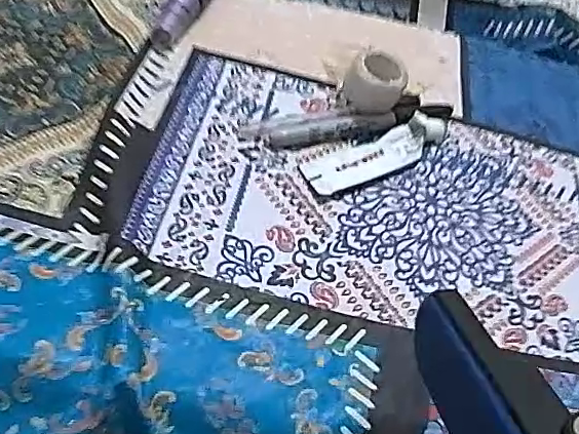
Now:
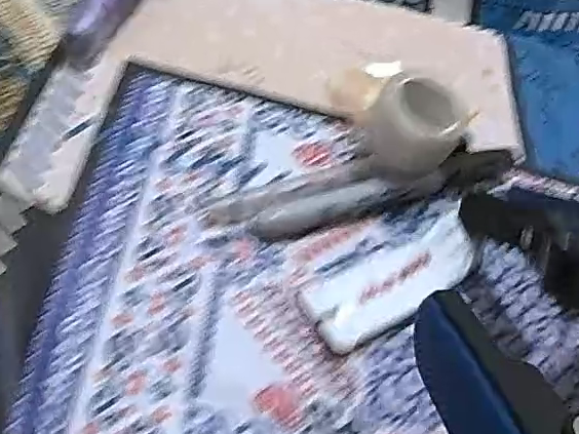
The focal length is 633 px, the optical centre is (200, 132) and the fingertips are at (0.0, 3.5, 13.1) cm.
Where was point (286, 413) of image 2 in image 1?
[285, 242]
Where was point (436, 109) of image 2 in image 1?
[387, 69]
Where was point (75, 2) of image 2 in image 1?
[158, 12]
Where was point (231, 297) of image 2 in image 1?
[255, 178]
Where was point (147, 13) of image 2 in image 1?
[206, 20]
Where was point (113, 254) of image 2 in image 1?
[184, 154]
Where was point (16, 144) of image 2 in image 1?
[123, 94]
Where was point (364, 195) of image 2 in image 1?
[342, 123]
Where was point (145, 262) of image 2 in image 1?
[203, 158]
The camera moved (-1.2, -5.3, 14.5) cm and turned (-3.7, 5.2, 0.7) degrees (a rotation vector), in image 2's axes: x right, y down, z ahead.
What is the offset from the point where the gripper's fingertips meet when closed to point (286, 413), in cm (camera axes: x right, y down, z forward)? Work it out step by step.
Match in image 1: (285, 242)
Lens distortion: too large to triangulate
Depth ≈ 18.2 cm
Right of the camera ≈ 2.7 cm
Down from the camera ≈ 8.8 cm
From the fingertips = (right, down, depth) - fingertips = (2.7, 8.8, 18.2) - (0.0, 3.5, 13.1) = (2.7, 5.3, 5.1) cm
Between the fingers? no
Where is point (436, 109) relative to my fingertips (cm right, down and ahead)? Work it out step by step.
Match in image 1: (387, 69)
Lens distortion: significant, but it mostly cancels in the depth
With the camera's turn undone = (387, 69) rotated by (3.7, -5.2, -0.7) degrees = (326, 27)
Shift in x = 326 - 436 = -110 px
Pixels from centre = 326 - 200 = 126 px
Depth = (focal length × move right - pixels from centre × move ahead) / shift = (633 × (-1.2) - 126 × 14.5) / (-110) = (-759.6 - 1827) / (-110) = -2586.6 / (-110) = 23.5 cm
Right of the camera ≈ 9.2 cm
Down from the camera ≈ -0.9 cm
From the fingertips = (right, down, depth) - fingertips = (9.2, -0.9, 23.5) - (0.0, 3.5, 13.1) = (9.2, -4.4, 10.4) cm
Between the fingers? no
